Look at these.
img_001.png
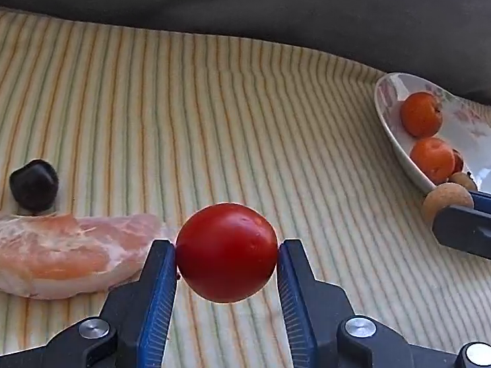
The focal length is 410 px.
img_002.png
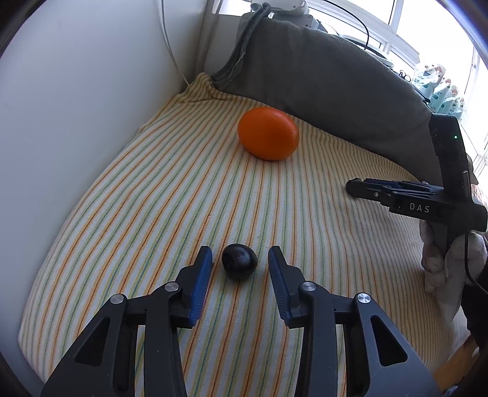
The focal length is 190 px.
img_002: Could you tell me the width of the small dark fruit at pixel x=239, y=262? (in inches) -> 0.9 in
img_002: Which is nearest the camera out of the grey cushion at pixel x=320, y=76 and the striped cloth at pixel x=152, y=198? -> The striped cloth
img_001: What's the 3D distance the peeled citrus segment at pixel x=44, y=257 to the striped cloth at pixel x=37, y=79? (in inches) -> 5.4 in
